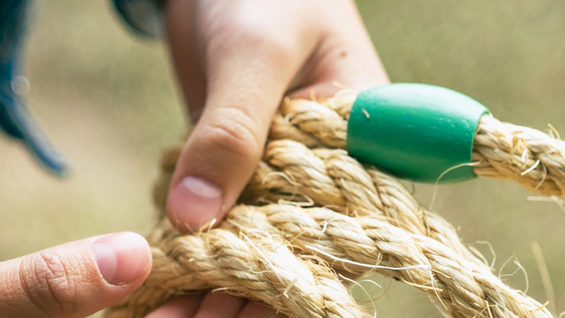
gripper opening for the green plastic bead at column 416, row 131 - 0.028 m
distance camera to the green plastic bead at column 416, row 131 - 0.479 m
